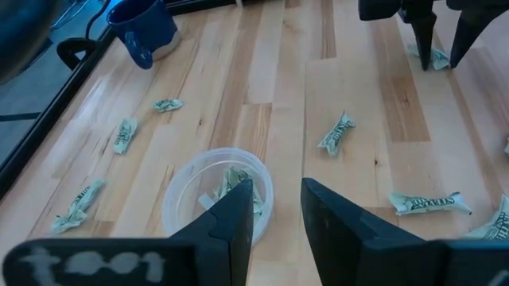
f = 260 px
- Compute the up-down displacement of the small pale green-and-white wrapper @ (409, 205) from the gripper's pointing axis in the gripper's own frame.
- Down by 73 mm
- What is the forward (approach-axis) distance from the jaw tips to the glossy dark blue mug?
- Approximately 380 mm
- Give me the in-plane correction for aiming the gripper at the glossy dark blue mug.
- Left by 207 mm, then up by 108 mm
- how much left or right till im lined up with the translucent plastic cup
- Left by 71 mm
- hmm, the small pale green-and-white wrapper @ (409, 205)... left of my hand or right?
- Right
